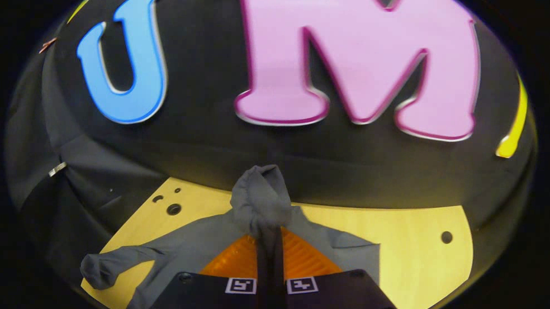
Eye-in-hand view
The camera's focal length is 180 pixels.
Q: Give me the range from the camera to the spot at column 178, row 85. Use mm.
A: 221 millimeters
Q: Estimate the distance that separates the spot at column 194, row 47 and the spot at column 255, row 52. Use mm.
A: 83 millimeters
Q: How far into the scene is the spot at column 194, row 47, counting from the camera? Use mm.
A: 172 millimeters
Q: I want to know how far the spot at column 323, row 269 is from the spot at column 354, row 30. Use mm.
A: 236 millimeters
Q: Looking at this photo, what's the depth of the spot at column 137, row 189? Use mm.
A: 580 millimeters
Q: Please identify which of the spot at column 375, row 259 and the spot at column 323, row 269 is nearest the camera.
A: the spot at column 323, row 269
Q: Determine whether the spot at column 255, row 52 is positioned farther from the camera than the spot at column 354, row 30. Yes or no?
A: yes
